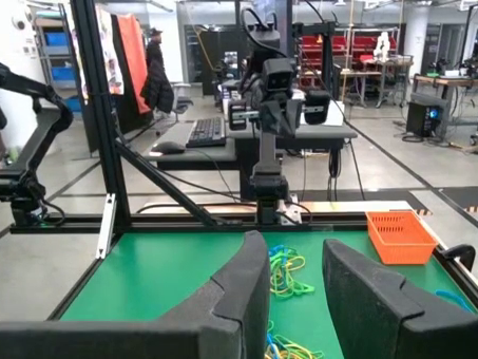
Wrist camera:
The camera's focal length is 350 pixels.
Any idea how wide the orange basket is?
12.7 cm
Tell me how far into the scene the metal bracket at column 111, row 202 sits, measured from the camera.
78.5 cm
